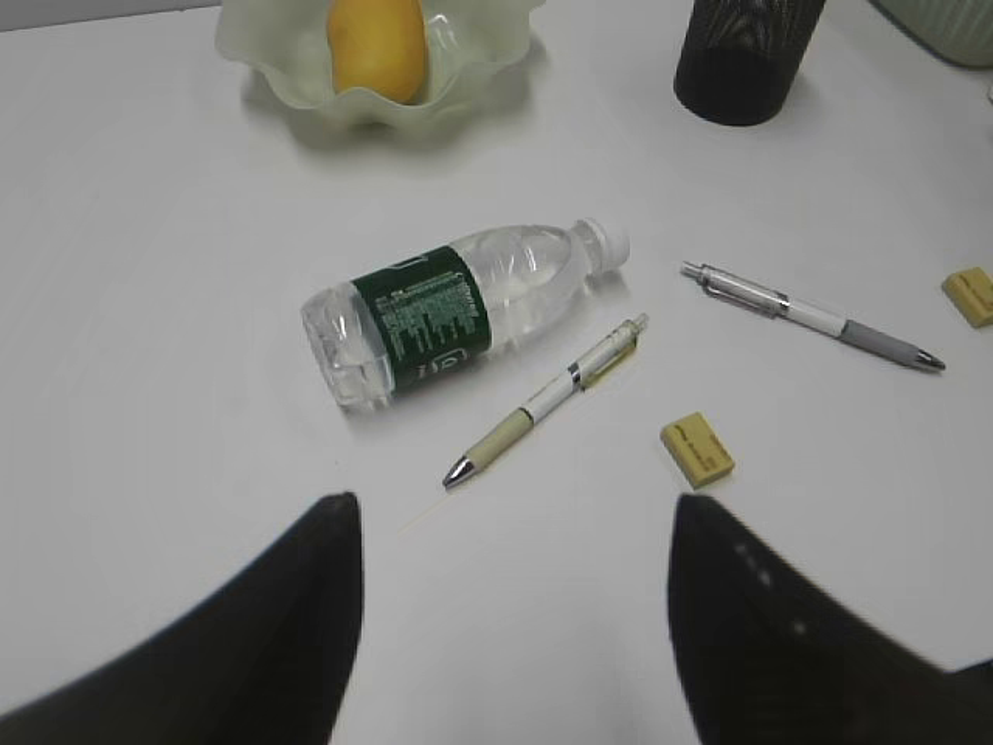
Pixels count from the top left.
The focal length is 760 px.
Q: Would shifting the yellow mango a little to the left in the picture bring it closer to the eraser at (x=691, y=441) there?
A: no
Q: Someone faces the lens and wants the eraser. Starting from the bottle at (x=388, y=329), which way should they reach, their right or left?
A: left
